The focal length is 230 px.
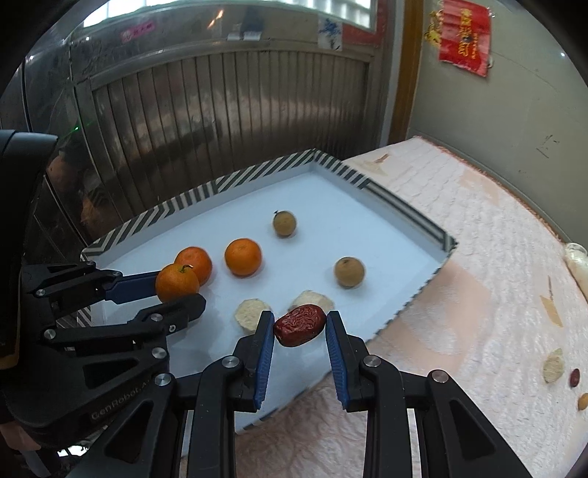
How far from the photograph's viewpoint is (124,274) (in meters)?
0.191

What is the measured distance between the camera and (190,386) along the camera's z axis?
68mm

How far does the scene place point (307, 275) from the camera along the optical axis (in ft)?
0.644

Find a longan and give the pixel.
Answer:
[584,401]

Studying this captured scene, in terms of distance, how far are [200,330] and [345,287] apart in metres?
0.125

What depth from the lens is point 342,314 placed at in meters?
0.172

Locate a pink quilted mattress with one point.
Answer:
(495, 257)

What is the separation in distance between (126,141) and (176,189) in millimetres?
126

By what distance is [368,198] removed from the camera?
0.252 m

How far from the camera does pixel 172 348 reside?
0.487 ft

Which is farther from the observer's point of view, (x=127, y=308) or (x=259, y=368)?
(x=127, y=308)

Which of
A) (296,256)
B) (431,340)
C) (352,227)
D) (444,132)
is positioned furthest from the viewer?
(444,132)

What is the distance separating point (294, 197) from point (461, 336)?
0.785 feet

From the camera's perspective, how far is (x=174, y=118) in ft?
0.807

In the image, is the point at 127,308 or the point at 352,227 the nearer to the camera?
the point at 127,308

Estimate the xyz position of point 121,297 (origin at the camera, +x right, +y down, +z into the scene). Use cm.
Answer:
(-11.9, 2.5, 11.9)

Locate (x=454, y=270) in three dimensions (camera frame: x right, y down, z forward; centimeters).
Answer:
(17.3, 1.0, 20.3)

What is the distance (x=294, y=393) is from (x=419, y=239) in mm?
193

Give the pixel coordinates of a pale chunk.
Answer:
(554, 364)

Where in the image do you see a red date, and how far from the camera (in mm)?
(299,323), 114 mm

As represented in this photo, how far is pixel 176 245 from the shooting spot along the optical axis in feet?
0.712
